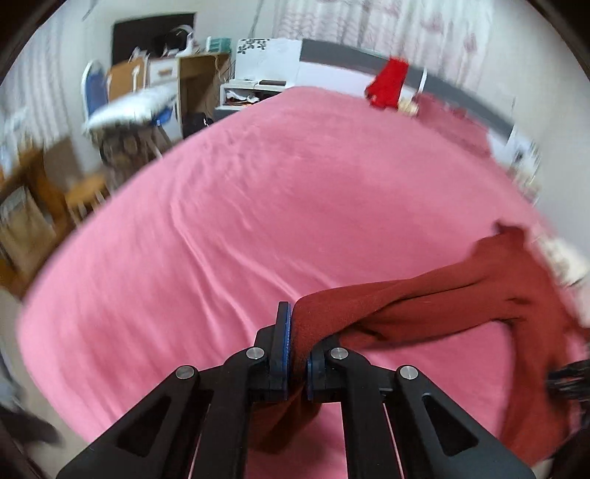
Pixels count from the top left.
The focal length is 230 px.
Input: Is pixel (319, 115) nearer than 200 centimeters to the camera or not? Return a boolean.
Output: true
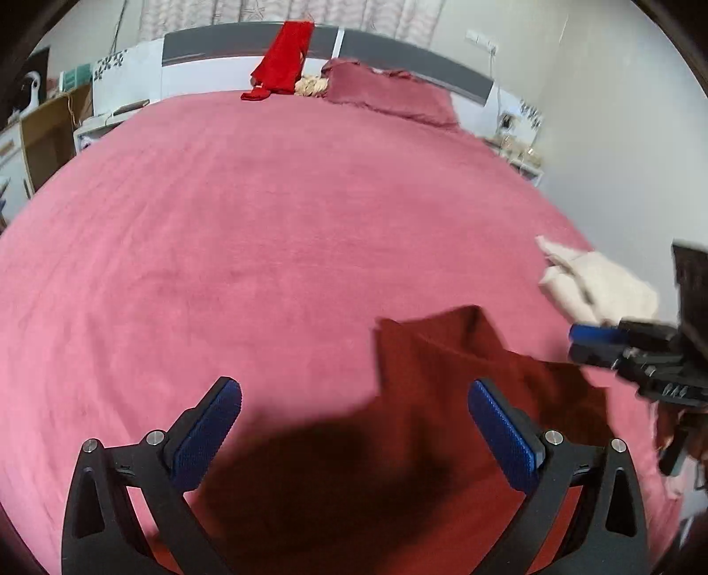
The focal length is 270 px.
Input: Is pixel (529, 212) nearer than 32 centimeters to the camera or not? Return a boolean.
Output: false
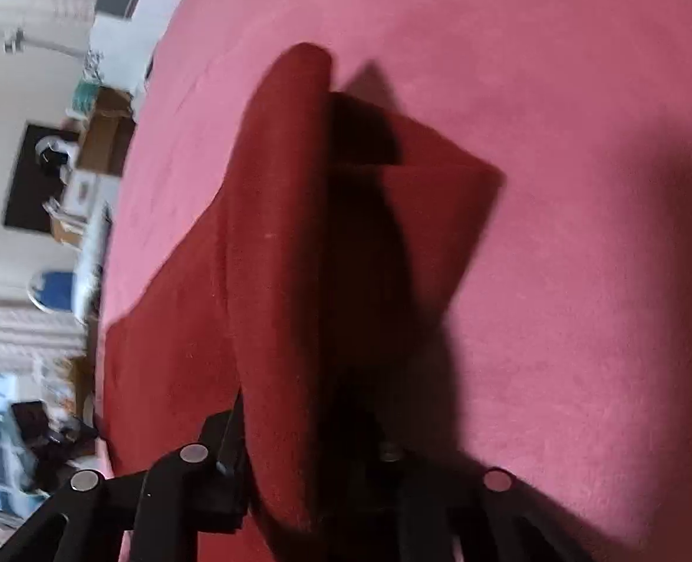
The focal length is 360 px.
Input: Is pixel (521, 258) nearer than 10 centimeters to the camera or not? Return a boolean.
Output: true
